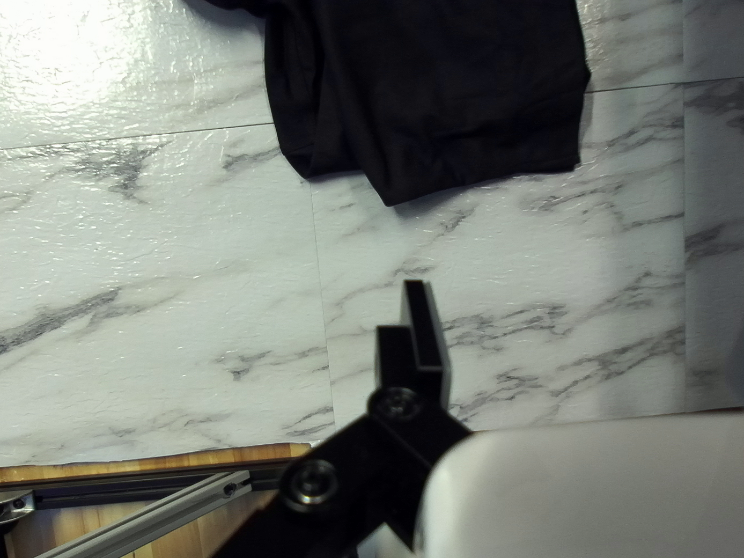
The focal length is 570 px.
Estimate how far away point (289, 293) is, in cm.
47.6
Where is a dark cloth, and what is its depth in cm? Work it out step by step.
Position in the image: (427, 87)
Edges: (270, 102), (582, 102)
Size in the image = 582 - 270 = 312 px
Actual size ≈ 24.7 cm
Distance = focal length · actual size / size in the image = 570 · 24.7 / 312 = 45.1 cm
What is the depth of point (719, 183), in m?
0.464
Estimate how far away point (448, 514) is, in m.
0.070
